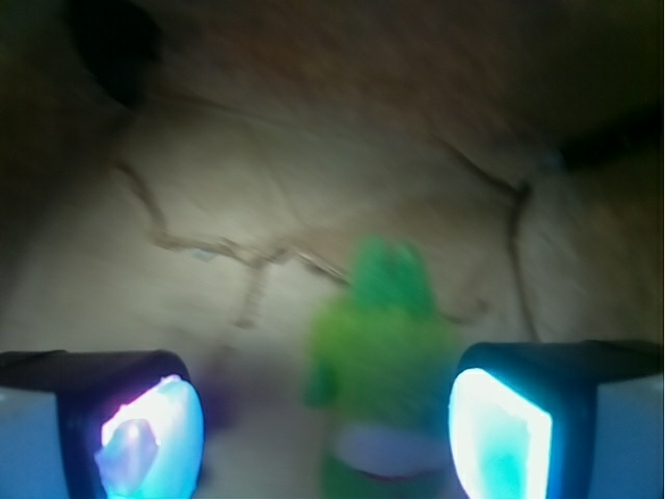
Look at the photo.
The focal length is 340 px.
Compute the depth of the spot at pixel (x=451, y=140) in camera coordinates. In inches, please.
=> It's about 4.8 in away.
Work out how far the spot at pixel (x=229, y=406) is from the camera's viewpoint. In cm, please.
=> The depth is 11.0 cm.
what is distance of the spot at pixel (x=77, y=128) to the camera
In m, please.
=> It's 0.118 m away.
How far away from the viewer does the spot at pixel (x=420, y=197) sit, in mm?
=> Approximately 128 mm.
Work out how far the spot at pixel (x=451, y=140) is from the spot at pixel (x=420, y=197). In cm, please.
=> It's about 2.2 cm.
